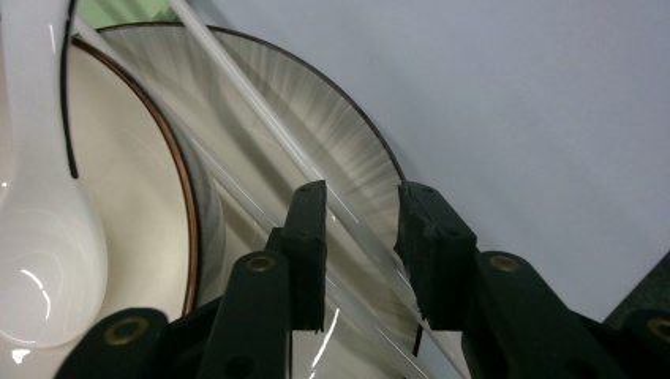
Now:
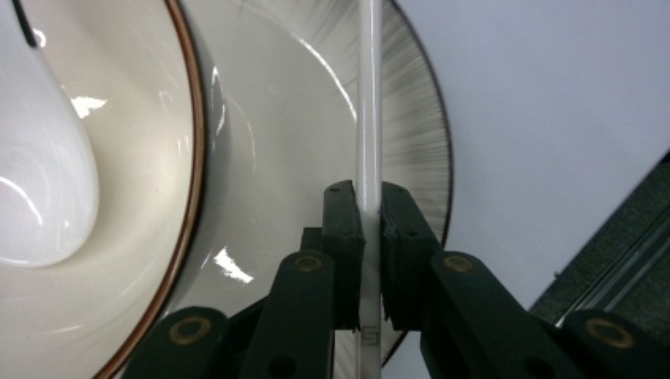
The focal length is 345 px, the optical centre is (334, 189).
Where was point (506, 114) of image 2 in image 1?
[486, 231]
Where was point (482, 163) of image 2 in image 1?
hidden
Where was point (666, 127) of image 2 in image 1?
[639, 255]
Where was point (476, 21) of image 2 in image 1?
[461, 146]
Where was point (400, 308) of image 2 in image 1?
on the gripper
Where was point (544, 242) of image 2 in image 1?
hidden
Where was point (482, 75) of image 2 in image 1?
[465, 194]
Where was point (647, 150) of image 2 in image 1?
[622, 276]
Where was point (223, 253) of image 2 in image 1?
hidden
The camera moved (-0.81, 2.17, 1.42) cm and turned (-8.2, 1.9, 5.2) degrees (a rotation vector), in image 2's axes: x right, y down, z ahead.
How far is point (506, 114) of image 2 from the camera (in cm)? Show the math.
Same point in image 1: (486, 231)
Lens distortion: small
Without the rotation = (486, 231) rotated by (8.2, -1.9, -5.2) degrees = (473, 168)
Disparity in y = 168 - 114 = 54 px
Pixels from centre = 168 - 189 = -21 px
Depth = (focal length × move down - pixels from centre × move ahead) / disparity = (345 × 2.17 - (-21) × 1.42) / 54 = (748.65 - (-29.82)) / 54 = 778.47 / 54 = 14.4 cm
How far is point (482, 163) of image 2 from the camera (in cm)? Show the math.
Same point in image 1: hidden, so can't triangulate
Estimated depth ≈ 13.9 cm
